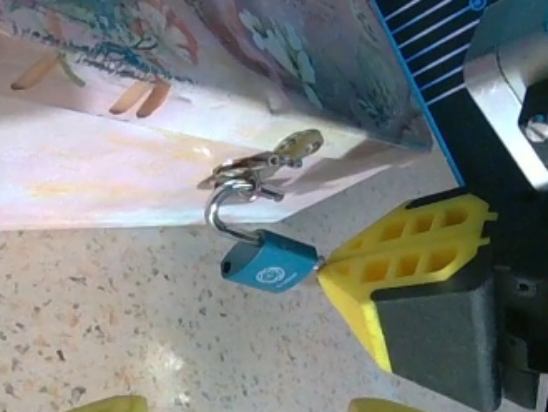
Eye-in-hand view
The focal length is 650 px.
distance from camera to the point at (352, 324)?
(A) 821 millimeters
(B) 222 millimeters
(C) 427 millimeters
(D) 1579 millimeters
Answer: B
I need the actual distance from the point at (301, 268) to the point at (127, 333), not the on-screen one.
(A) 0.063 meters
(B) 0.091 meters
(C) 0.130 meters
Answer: A
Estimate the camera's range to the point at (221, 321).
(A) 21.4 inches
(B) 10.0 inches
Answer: B
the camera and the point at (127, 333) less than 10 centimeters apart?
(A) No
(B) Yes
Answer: A
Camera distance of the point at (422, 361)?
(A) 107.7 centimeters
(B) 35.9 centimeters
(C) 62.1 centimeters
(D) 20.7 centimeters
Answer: D
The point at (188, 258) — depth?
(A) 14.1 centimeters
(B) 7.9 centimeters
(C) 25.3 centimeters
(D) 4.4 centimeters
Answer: C
